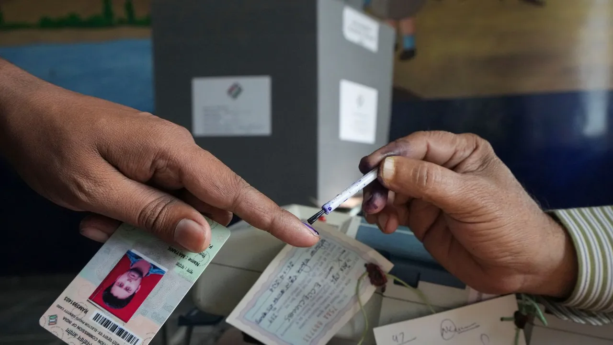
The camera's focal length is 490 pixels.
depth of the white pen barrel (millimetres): 239
